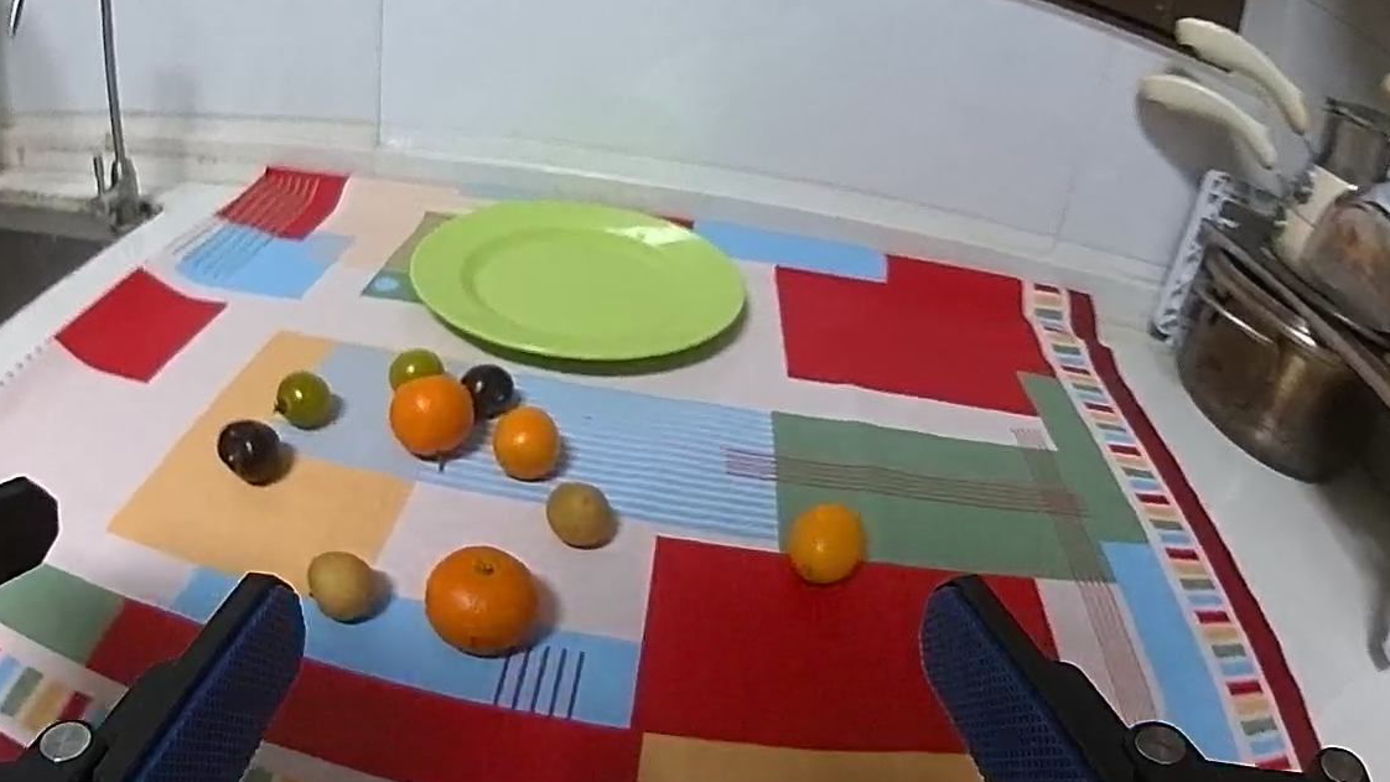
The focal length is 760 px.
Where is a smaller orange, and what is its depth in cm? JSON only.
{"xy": [527, 441], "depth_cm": 33.8}
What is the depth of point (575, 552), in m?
0.314
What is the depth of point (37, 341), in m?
0.369
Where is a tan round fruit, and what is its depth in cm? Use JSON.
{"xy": [342, 583], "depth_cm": 25.9}
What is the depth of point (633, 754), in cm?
23.4
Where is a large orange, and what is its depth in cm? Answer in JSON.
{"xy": [480, 599], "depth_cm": 25.1}
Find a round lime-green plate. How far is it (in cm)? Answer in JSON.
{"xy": [577, 280], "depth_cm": 51.3}
